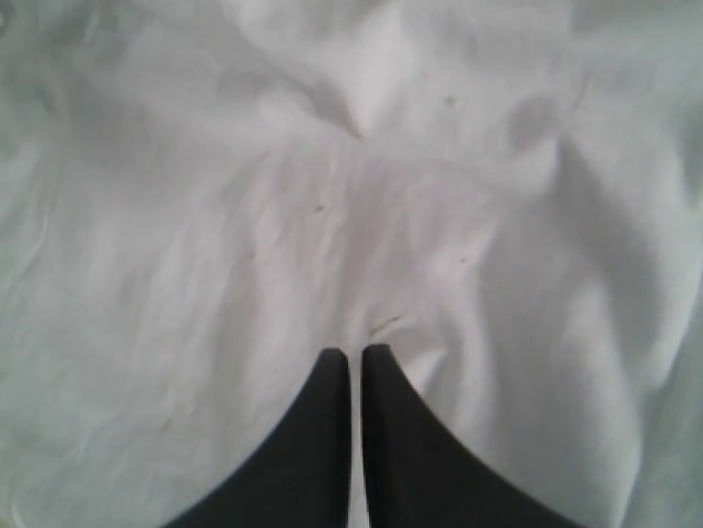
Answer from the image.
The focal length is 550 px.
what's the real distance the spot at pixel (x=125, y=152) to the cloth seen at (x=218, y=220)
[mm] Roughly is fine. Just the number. 61
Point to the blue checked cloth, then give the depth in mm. blue checked cloth not visible
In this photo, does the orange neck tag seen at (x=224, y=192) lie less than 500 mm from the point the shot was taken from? no orange neck tag in view
